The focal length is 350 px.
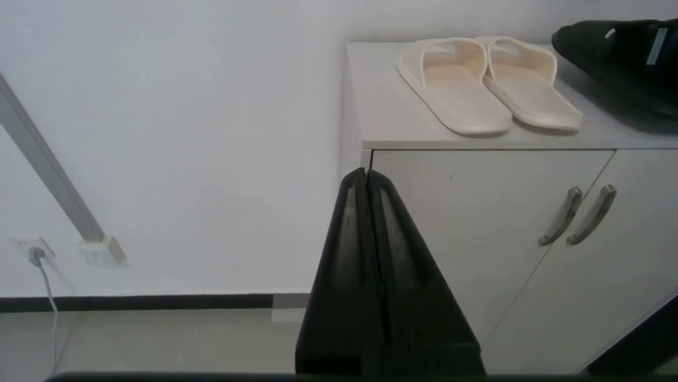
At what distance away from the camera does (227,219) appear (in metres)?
0.836

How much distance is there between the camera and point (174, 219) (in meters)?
0.829

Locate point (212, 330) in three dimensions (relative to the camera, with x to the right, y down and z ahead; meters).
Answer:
(-0.367, 0.402, 1.030)

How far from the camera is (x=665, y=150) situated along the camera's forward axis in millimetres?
388

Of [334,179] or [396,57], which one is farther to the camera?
[334,179]

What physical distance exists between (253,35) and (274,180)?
30.3 centimetres

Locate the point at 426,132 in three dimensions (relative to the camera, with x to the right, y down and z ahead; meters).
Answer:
(0.097, -0.068, 0.367)

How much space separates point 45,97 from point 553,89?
0.836 metres

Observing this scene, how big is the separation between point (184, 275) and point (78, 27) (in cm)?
64.0

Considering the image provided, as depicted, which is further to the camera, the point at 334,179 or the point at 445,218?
the point at 334,179

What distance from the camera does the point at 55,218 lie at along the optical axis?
2.658 feet

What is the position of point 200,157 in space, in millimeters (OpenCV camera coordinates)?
(-283, -81, 726)

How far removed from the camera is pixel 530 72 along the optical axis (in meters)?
0.450

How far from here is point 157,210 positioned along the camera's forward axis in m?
0.810

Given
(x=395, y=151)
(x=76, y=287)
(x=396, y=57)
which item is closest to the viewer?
(x=395, y=151)

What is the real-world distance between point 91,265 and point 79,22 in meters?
0.640

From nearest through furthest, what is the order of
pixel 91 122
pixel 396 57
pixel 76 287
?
1. pixel 396 57
2. pixel 91 122
3. pixel 76 287

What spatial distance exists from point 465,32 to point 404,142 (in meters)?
0.375

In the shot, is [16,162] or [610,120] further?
[16,162]

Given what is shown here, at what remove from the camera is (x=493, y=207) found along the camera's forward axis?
0.428m

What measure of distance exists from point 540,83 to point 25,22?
0.787m

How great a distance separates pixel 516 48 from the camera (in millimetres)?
434

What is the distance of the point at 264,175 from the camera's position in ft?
2.495
